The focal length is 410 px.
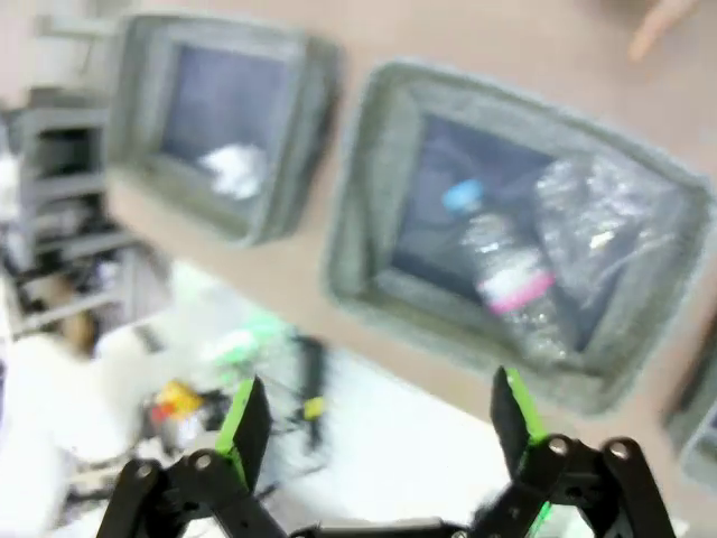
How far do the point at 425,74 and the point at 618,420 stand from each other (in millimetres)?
376

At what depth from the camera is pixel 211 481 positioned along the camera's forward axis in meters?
0.088

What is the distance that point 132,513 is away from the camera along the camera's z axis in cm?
7.5

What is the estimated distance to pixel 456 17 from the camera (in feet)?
1.032

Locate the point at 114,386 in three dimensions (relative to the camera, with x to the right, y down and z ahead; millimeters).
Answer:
(-327, 141, 475)

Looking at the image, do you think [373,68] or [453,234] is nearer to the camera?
[373,68]

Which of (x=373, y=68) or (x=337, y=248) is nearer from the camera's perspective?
(x=373, y=68)

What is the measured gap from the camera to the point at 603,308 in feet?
1.067

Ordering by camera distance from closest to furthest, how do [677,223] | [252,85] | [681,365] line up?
[677,223] < [681,365] < [252,85]

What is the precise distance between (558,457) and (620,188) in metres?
0.295

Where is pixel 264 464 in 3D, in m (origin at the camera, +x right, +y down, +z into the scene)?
(-0.200, 0.398, 0.818)

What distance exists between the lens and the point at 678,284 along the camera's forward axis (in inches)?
9.75

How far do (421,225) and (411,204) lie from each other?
0.022 metres

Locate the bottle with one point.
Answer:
(500, 265)

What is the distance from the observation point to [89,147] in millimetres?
1525

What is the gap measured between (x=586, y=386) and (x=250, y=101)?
17.82 inches

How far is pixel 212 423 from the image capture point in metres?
0.844

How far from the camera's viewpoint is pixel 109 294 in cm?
192.9
